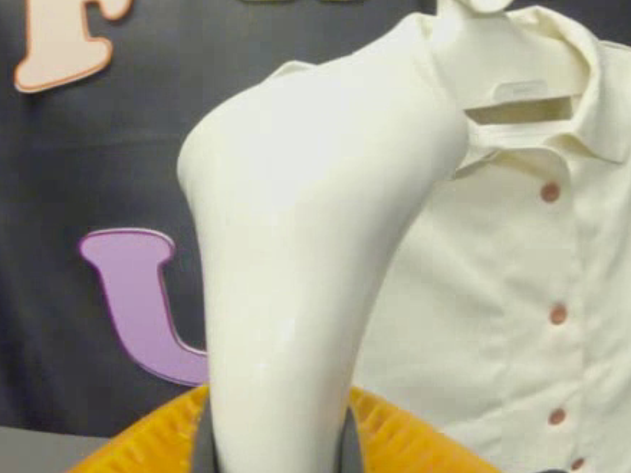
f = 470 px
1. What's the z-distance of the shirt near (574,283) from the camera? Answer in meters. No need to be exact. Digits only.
0.28
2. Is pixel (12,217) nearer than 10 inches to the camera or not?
No.
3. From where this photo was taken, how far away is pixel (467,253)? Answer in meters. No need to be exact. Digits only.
0.28
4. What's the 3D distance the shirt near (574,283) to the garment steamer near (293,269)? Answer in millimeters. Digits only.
241
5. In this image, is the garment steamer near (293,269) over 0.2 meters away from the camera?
No.
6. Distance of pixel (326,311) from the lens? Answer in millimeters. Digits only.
112
